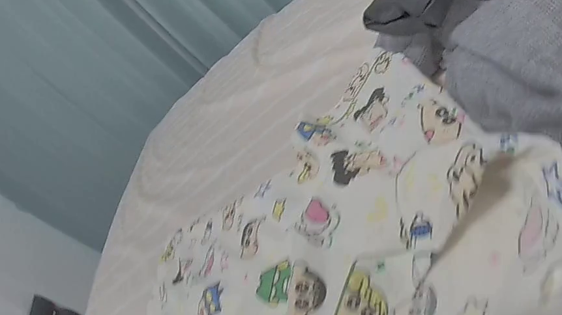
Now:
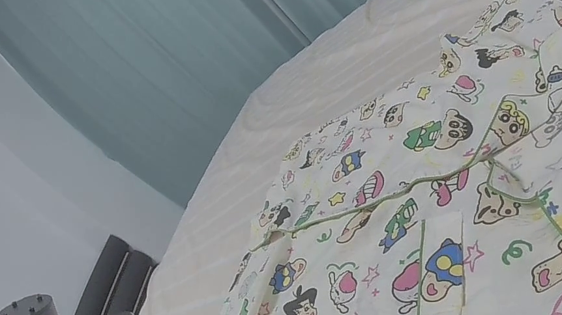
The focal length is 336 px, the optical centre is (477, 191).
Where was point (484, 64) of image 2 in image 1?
[340, 179]
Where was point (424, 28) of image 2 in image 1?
[299, 84]
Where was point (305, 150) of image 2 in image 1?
[178, 253]
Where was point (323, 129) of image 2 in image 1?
[193, 228]
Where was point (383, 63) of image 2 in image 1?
[253, 134]
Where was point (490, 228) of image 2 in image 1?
out of view
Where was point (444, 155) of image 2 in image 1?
out of view
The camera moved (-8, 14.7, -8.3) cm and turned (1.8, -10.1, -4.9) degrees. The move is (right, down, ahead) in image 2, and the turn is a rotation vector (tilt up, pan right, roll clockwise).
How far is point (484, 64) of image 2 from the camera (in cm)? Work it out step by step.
Match in image 1: (340, 179)
Lens distortion: too large to triangulate
Depth ≈ 40.1 cm
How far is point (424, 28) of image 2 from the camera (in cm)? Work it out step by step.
Match in image 1: (299, 84)
Lens distortion: too large to triangulate
Depth ≈ 61.9 cm
